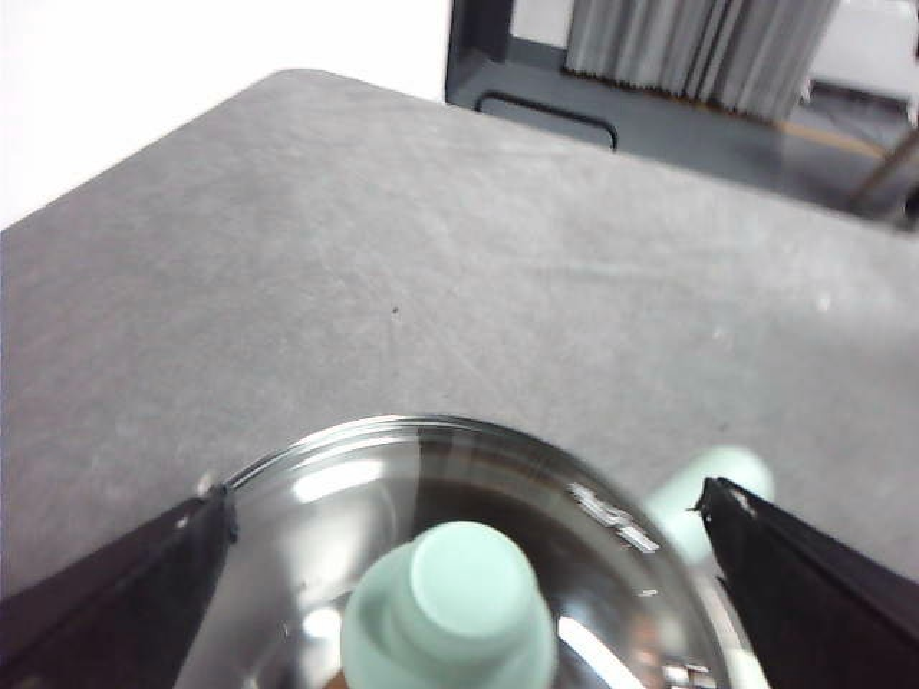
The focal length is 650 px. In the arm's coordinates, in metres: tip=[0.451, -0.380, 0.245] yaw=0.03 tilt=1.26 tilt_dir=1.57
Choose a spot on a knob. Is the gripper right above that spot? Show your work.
Knob: at (457, 609)
Going straight down, the gripper lands at: (468, 572)
Gap right in the image ≈ -0.002 m
Gap up in the image ≈ -0.008 m
Image right, in the arm's axes = (cos(yaw), sin(yaw)) = (cos(0.03), sin(0.03)) = (1.000, 0.030)
Image up, in the arm's axes = (-sin(yaw), cos(yaw)) = (-0.030, 1.000)
Move = gap right × image right + gap up × image up = -0.002 × (1.000, 0.030) + (-0.008) × (-0.030, 1.000) = (-0.002, -0.008) m
New position = tip + move = (0.451, -0.380) + (-0.002, -0.008) = (0.449, -0.388) m
Length of the move = √((-0.002)² + (-0.008)²) = 0.008 m
Lined up (within 0.02 m)? 0.008 < 0.02, so yes
